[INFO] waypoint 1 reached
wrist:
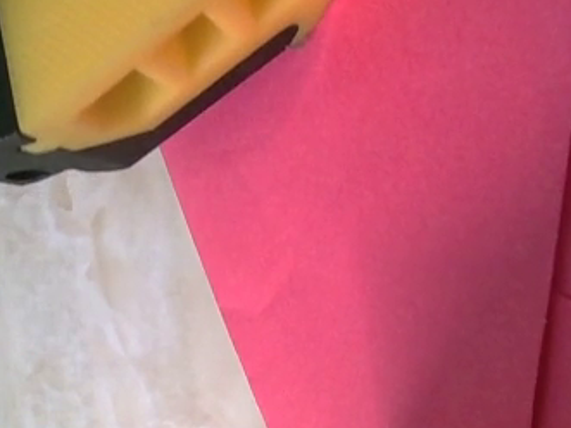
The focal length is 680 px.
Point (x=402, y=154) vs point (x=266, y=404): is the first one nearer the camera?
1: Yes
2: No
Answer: 1
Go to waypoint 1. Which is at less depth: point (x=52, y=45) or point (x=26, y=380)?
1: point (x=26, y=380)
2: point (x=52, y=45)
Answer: 2
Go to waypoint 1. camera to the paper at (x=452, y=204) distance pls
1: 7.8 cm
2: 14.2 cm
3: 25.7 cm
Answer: 1
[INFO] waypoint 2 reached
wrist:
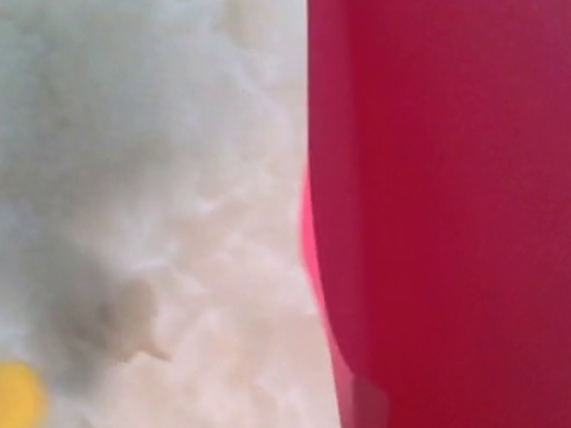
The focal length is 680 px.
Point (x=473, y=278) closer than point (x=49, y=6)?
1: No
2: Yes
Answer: 2
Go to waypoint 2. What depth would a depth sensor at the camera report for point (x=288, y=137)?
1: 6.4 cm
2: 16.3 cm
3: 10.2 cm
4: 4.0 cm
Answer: 2
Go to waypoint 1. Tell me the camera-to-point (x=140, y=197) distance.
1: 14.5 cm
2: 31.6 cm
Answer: 1
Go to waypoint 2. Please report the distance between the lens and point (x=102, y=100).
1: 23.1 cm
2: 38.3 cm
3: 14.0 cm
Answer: 1
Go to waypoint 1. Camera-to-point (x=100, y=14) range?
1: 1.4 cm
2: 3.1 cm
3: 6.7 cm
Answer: 3
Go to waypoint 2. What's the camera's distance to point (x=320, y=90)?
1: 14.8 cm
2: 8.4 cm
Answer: 1
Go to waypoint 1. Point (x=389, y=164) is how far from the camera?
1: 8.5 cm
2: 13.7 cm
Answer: 1
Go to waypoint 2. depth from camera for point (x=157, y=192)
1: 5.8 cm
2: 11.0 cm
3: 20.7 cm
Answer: 3
